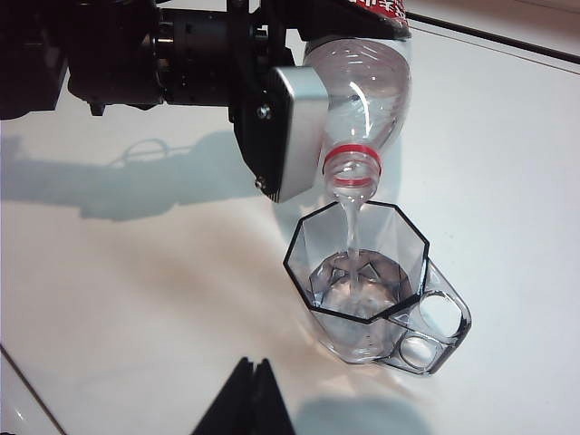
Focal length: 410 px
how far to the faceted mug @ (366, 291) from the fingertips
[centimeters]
23.5 cm

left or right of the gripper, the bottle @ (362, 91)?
right

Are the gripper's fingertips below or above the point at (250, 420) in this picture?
above

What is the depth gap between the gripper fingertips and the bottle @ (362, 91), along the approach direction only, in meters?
0.154 m

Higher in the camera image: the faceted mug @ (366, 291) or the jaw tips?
the faceted mug @ (366, 291)

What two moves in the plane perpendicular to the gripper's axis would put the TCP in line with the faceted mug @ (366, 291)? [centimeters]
right by 6.1 cm and down by 13.5 cm

